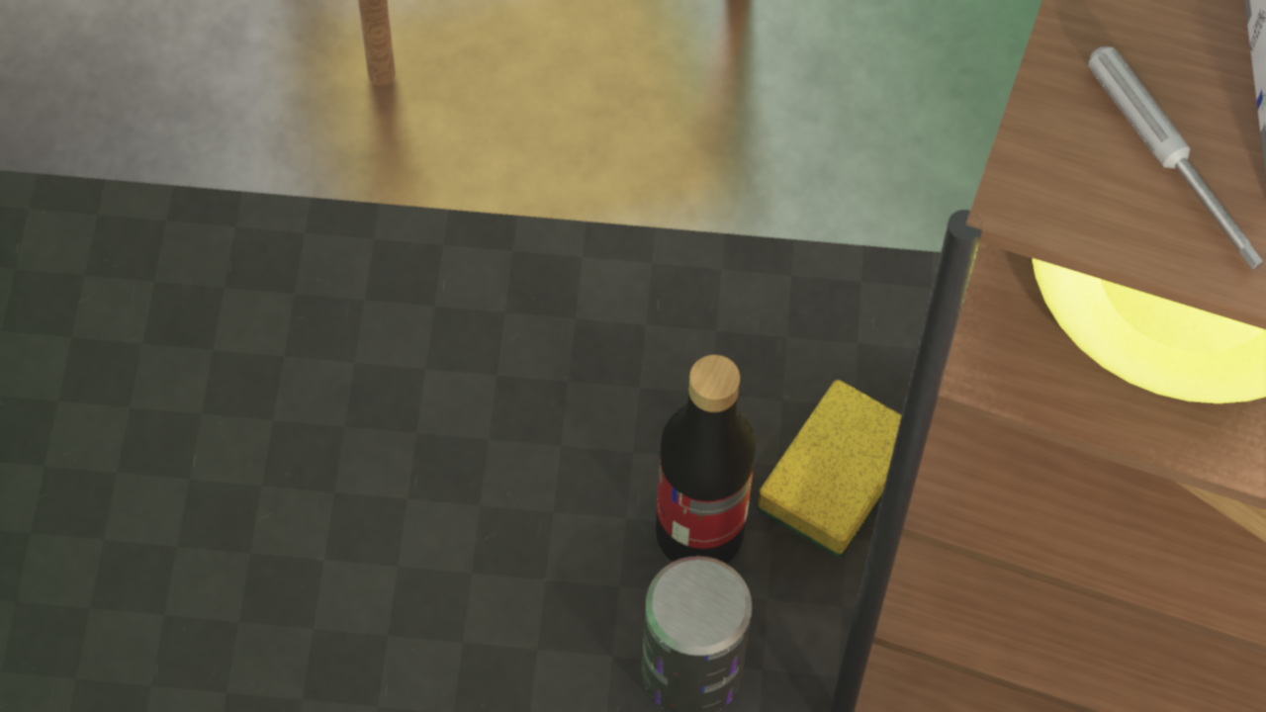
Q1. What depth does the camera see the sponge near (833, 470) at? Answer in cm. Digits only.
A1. 180

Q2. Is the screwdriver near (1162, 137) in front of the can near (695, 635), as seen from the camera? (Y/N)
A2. Y

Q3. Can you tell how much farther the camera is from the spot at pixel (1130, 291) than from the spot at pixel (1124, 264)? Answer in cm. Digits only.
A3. 17

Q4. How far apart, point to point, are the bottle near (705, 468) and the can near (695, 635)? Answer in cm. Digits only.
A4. 10

